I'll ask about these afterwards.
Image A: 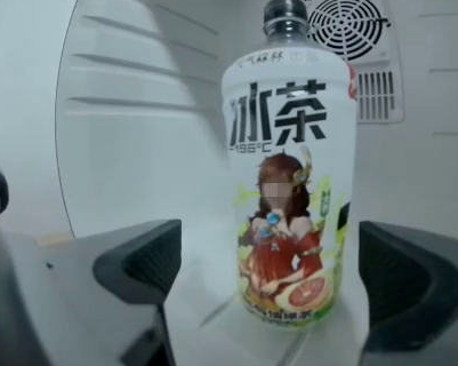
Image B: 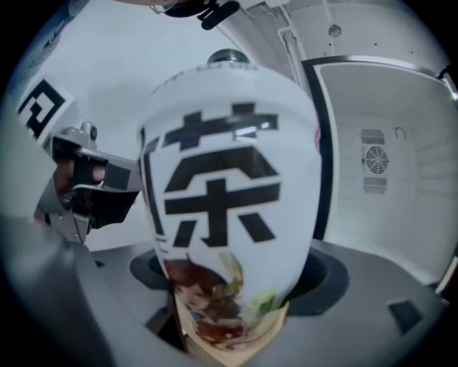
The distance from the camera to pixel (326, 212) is 5 inches.
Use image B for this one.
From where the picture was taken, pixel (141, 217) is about 10 inches away.
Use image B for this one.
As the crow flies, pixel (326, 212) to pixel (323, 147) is 4 inches.
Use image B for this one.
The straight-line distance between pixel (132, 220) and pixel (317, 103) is 20 inches.
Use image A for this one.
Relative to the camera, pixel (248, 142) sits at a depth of 3 inches.
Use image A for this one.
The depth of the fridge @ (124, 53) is 5 inches.
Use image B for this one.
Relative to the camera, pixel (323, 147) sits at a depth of 5 inches.
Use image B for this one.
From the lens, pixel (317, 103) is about 5 inches away.
